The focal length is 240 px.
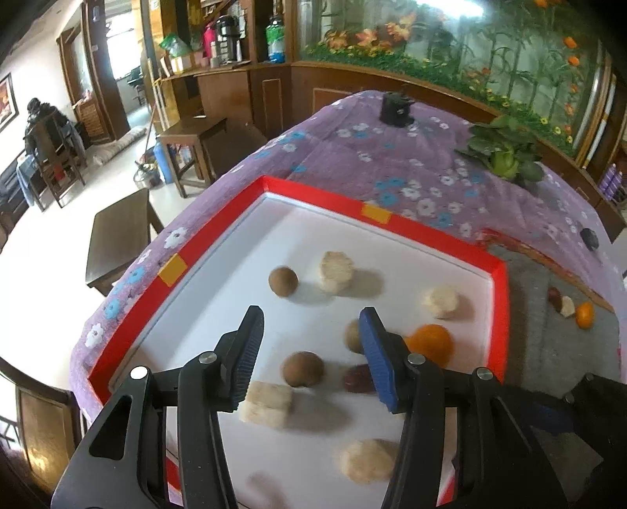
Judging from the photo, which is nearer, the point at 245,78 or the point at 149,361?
the point at 149,361

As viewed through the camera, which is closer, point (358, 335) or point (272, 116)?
point (358, 335)

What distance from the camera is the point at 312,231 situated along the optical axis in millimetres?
228

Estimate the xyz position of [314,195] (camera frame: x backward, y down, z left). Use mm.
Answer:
(-234, -60, -4)

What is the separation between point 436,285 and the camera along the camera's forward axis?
0.624ft

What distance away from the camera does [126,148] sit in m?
2.089

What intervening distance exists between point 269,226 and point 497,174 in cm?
40.5

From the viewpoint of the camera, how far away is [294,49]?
100.2 centimetres

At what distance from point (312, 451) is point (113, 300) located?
21.2 centimetres

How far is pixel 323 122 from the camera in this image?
380 mm

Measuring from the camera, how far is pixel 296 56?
103.7cm

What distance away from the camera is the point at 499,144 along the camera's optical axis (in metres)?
0.286

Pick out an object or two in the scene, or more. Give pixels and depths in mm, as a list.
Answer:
- purple flowered cloth (352,156): 325 mm
- dark red date (359,378): 130 mm
- leafy green vegetable (505,150): 287 mm

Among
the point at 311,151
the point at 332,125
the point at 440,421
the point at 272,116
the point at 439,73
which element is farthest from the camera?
the point at 272,116

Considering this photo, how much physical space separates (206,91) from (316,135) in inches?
54.66

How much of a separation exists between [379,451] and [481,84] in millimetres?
1484

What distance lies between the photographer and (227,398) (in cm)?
6.4

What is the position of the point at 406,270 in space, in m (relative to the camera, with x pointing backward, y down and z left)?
(-0.200, 0.013, -0.084)
